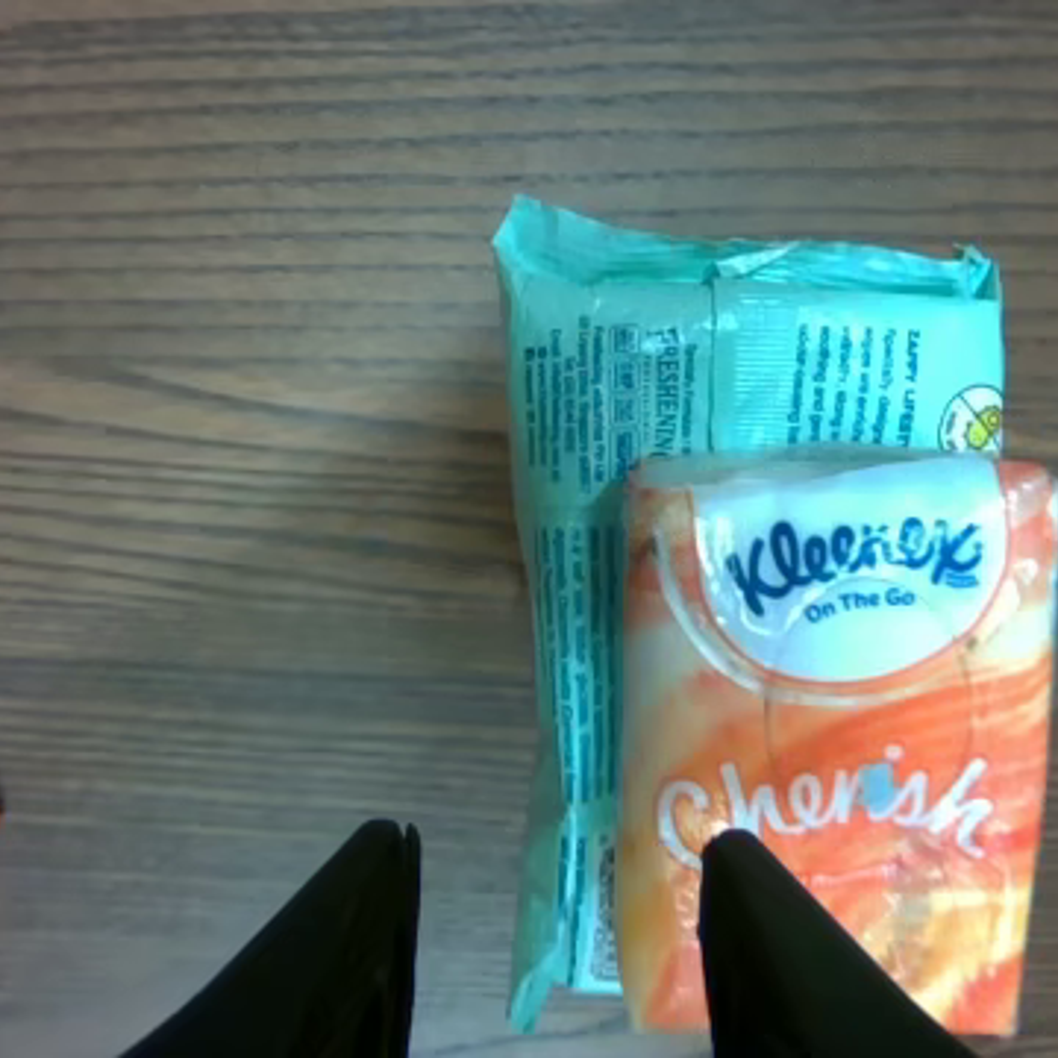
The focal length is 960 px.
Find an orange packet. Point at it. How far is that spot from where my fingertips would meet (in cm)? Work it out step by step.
Where the fingertips would meet: at (565, 875), depth ≈ 9.5 cm
Orange packet: at (841, 571), depth ≈ 11.2 cm
Forward = object depth - fingertip depth = 11.2 - 9.5 = 1.7 cm
Right of the fingertips ≈ 3.2 cm
Down from the fingertips ≈ -2.9 cm
Distance = sqrt(forward^2 + right^2 + down^2) = sqrt(1.7^2 + 3.2^2 + (-2.9)^2) = 4.6 cm
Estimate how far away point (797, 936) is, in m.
0.069
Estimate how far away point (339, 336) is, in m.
0.235
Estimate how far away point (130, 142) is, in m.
0.227
